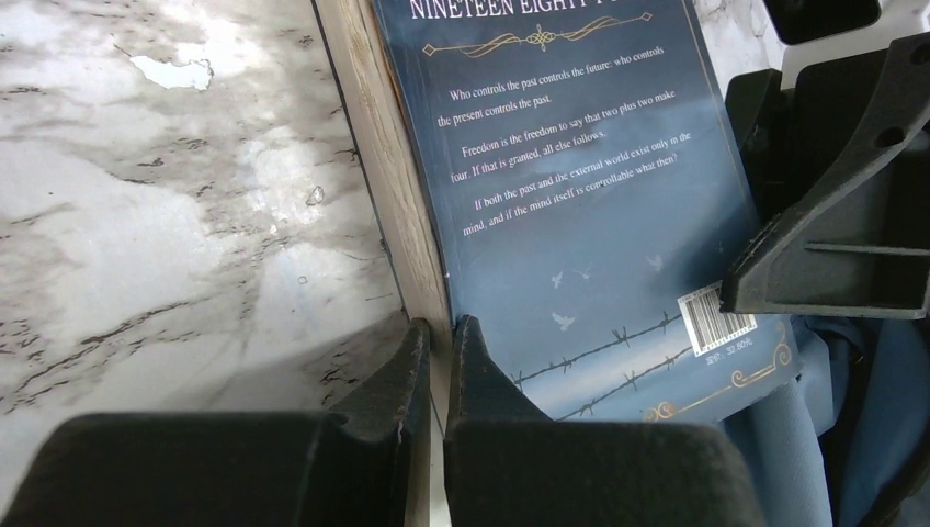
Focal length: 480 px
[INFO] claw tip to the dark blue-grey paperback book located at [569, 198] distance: 6 cm.
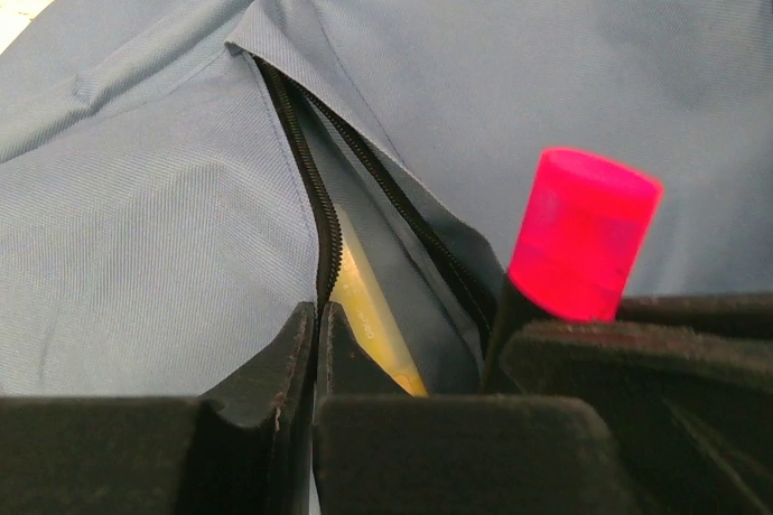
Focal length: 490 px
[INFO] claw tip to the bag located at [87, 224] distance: 10 cm.
